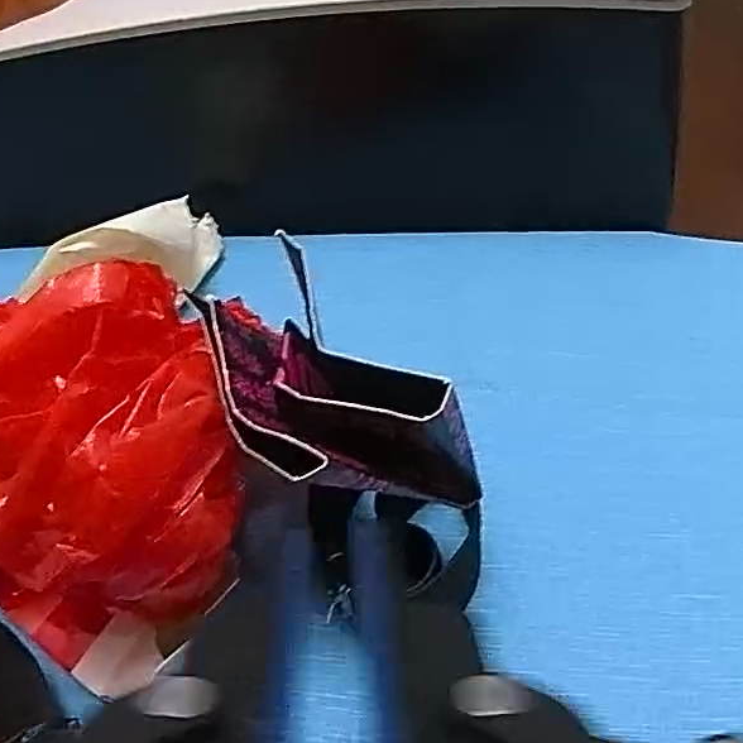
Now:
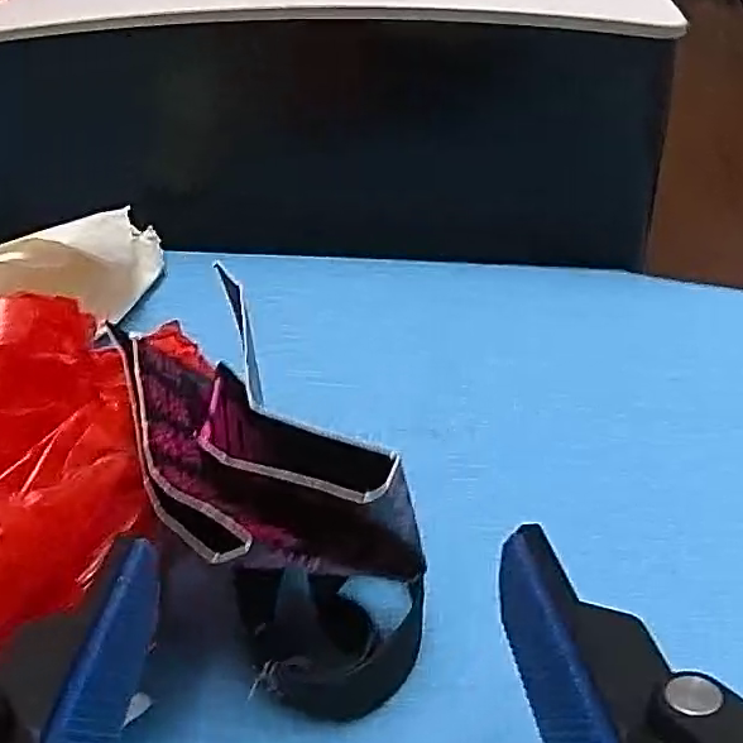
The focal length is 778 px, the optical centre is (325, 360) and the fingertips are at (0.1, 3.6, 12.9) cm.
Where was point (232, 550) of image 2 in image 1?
[308, 471]
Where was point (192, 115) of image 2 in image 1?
[234, 111]
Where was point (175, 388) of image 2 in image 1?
[247, 345]
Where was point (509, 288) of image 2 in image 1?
[542, 251]
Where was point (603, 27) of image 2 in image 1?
[615, 4]
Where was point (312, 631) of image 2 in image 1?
[380, 553]
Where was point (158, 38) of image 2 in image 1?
[198, 40]
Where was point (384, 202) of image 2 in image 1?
[422, 180]
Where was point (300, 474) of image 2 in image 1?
[364, 404]
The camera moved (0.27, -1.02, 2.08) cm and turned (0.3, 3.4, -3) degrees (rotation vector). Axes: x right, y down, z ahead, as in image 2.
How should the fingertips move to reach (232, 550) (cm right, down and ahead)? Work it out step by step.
Same point in image 1: (308, 471)
Lens distortion: small
Without the rotation = (308, 471) rotated by (-0.3, -3.4, 3) degrees = (256, 473)
Shift in y = 473 - 550 = -77 px
Pixels from centre = 473 - 360 = 113 px
Depth = (focal length * move down - pixels from centre * move ahead) / shift = (778 * (-1.02) - 113 * 2.08) / (-77) = (-793.56 - 235.04) / (-77) = -1028.6 / (-77) = 13.4 cm
Right of the camera ~ -1.7 cm
Down from the camera ~ 3.4 cm
From the fingertips = (right, down, depth) - fingertips = (-1.7, 3.4, 13.4) - (0.1, 3.6, 12.9) = (-1.8, -0.2, 0.5) cm
Would the fingertips close on that exact spot? maybe
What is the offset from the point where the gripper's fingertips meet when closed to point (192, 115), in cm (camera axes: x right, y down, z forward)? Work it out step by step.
Same point in image 1: (234, 111)
Lens distortion: too large to triangulate
Depth by eye ~ 28.4 cm
Right of the camera ~ -5.1 cm
Down from the camera ~ -9.4 cm
From the fingertips = (right, down, depth) - fingertips = (-5.1, -9.4, 28.4) - (0.1, 3.6, 12.9) = (-5.2, -13.0, 15.5) cm
Would the fingertips close on that exact spot? no
